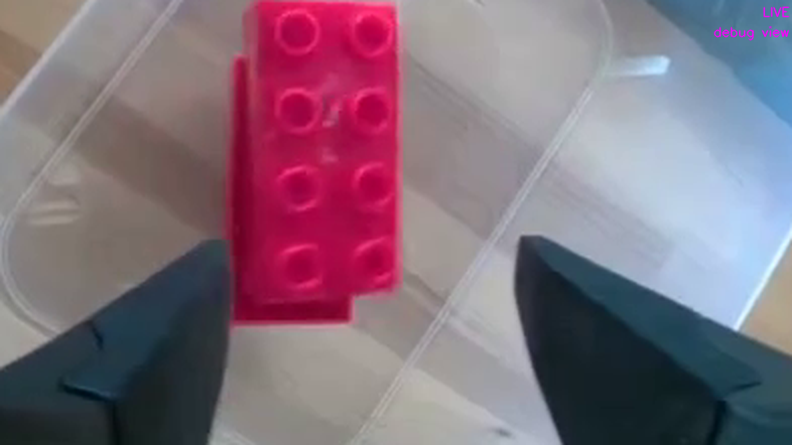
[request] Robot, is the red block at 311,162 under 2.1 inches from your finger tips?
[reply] yes
